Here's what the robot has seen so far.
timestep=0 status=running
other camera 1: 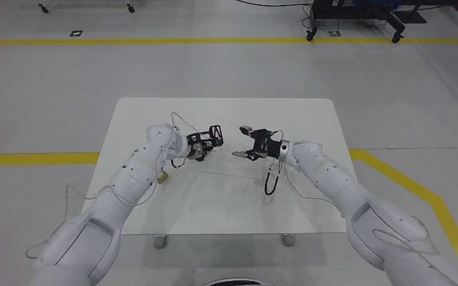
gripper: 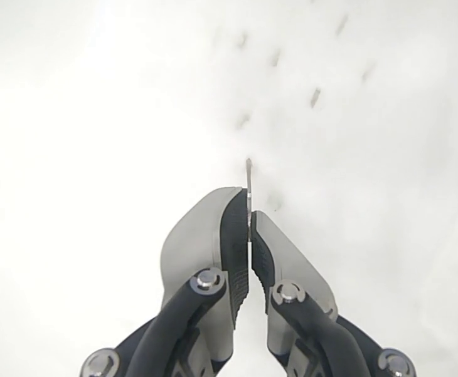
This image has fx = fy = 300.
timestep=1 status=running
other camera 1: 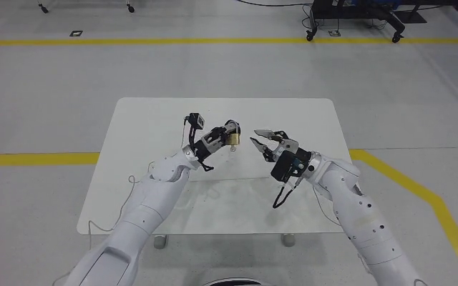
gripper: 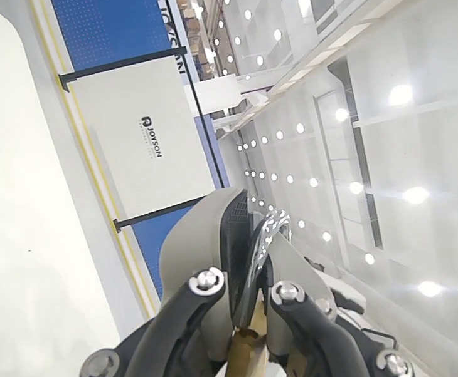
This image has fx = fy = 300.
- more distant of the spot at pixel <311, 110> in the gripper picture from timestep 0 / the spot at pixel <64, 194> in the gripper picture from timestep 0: the spot at pixel <64, 194> in the gripper picture from timestep 0
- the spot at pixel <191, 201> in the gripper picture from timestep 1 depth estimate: 330 centimetres
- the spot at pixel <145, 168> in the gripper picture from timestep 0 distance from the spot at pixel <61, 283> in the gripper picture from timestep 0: 11 centimetres
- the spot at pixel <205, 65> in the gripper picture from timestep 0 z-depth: 16 centimetres
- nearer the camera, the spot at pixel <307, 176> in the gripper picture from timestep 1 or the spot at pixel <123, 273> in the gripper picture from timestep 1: the spot at pixel <123, 273> in the gripper picture from timestep 1
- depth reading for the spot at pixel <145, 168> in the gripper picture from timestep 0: 18 centimetres
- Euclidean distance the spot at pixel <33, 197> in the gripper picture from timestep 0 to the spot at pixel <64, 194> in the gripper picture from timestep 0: 3 centimetres
